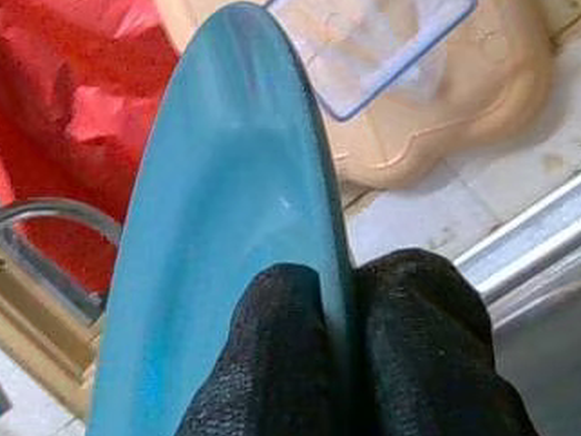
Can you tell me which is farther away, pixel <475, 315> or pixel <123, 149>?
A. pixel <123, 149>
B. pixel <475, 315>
A.
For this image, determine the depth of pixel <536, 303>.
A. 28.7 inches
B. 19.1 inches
B.
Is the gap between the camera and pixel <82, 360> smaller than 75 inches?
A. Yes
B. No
A.
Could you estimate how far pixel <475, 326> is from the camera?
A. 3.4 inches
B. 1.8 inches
A.
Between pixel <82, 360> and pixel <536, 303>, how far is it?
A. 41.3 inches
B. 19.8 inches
B.
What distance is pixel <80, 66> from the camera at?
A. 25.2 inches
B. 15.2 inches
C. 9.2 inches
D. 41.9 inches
A.
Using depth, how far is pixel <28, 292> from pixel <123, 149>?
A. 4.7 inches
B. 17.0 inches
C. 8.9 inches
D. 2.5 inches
C.
